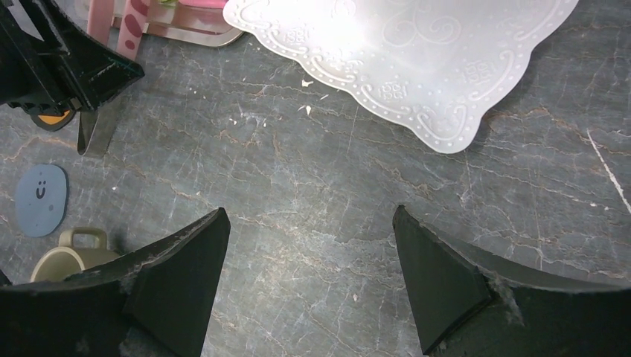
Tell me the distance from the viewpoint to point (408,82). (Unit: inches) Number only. 9.9
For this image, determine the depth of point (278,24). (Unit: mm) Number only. 292
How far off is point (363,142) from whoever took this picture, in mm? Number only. 260
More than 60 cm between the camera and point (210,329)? No
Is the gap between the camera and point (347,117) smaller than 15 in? Yes
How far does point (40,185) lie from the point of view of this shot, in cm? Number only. 36.6
